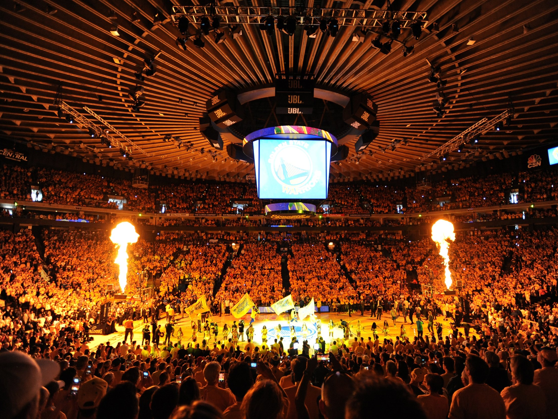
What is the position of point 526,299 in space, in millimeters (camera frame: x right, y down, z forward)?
(15853, 5724, 20895)

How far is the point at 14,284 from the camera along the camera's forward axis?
2157 cm

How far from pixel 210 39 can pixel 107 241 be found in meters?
26.7

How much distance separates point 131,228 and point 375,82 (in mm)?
21013

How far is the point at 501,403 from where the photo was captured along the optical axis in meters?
3.55

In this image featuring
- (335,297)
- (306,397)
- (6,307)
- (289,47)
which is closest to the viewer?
(306,397)

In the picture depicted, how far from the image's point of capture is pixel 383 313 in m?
26.7

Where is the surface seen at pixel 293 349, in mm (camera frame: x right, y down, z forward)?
(587, 5391, 12988)

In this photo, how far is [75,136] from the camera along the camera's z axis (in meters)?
22.0

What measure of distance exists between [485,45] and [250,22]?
8192 mm

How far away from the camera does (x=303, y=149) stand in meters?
15.7

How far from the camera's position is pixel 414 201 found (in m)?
37.0

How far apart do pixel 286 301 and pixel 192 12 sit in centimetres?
1592

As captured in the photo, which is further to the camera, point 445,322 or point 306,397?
point 445,322

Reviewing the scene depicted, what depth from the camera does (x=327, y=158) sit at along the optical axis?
15934 mm

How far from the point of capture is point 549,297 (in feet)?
67.1

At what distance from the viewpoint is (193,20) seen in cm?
986

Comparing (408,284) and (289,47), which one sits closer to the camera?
(289,47)

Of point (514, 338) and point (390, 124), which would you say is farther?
point (390, 124)

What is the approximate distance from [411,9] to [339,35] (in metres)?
2.34

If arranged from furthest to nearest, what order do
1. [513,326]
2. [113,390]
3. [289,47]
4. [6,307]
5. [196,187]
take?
[196,187] → [6,307] → [513,326] → [289,47] → [113,390]

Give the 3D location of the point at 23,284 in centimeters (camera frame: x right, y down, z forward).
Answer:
(-1628, 476, 2217)

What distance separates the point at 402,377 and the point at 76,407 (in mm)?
5174
